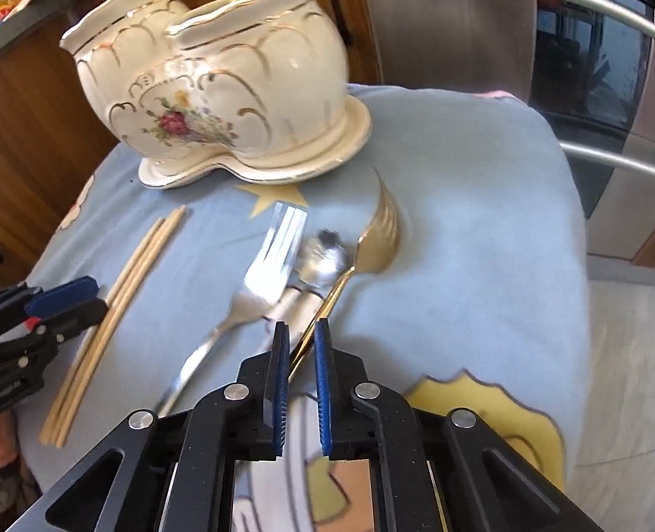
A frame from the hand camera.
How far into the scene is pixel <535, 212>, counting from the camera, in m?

about 0.142 meters

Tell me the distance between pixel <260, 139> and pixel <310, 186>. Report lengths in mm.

about 49 millimeters

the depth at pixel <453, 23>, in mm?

about 256 millimeters

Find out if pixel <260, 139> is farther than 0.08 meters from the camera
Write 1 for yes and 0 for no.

1

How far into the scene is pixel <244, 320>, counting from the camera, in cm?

about 14.8 centimeters

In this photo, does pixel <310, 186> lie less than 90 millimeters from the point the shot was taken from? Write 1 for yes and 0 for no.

0

